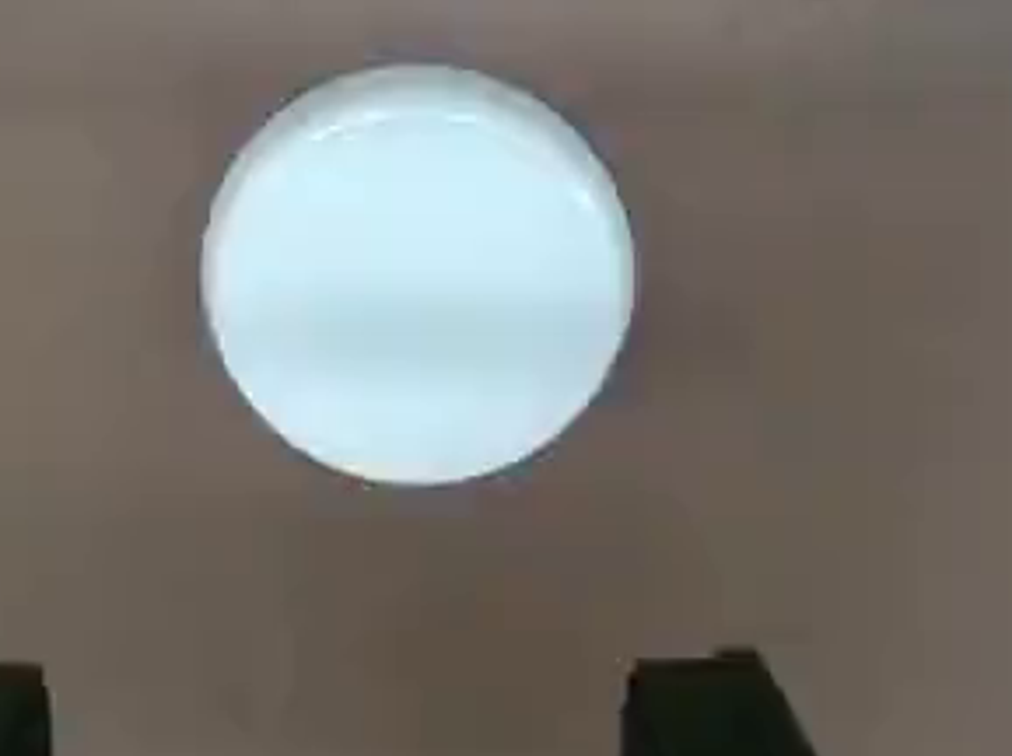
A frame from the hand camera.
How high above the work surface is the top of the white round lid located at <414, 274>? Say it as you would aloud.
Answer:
Twenty-eight millimetres.
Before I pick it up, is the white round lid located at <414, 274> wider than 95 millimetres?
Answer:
Yes.
